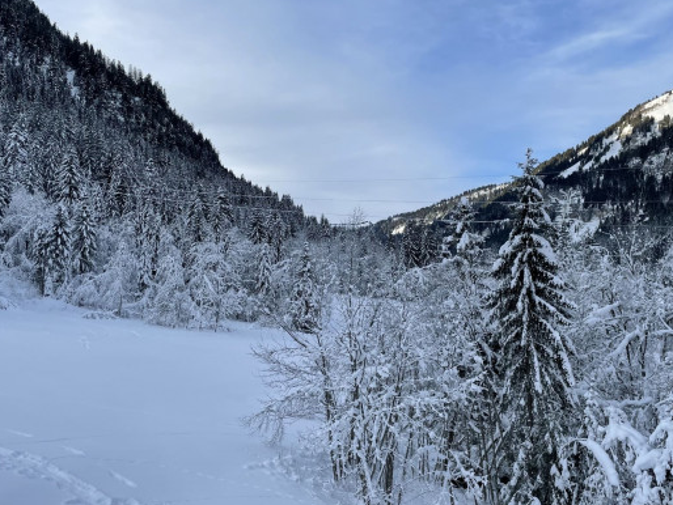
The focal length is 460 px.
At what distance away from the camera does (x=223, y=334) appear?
46.7 metres

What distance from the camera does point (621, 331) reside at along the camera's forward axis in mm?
18290

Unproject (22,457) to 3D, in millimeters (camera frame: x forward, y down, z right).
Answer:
(12481, 5384, -8187)

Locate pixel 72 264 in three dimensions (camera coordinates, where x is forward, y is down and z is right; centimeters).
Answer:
(4929, 133, -2719)

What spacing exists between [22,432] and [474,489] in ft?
47.7

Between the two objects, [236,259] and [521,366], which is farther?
[236,259]

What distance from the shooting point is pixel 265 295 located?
5609 centimetres

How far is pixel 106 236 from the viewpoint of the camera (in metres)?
55.1

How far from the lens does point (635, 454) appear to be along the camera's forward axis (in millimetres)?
8976

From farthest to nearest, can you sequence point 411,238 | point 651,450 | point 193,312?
point 411,238 → point 193,312 → point 651,450

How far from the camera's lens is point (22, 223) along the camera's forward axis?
51205mm

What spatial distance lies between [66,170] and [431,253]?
4499 cm

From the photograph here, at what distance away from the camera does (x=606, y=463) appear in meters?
9.07

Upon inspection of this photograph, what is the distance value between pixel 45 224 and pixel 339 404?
4484 centimetres

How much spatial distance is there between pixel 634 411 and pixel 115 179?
72.9 metres

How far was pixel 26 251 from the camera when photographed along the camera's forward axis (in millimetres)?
51394

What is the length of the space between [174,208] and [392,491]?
7115 cm

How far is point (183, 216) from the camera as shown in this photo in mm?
67427

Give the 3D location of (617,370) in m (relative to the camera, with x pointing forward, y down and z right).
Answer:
(17.71, 4.77, 11.30)

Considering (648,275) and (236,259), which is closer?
(648,275)

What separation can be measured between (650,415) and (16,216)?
2285 inches

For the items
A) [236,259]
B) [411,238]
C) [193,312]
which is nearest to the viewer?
[193,312]
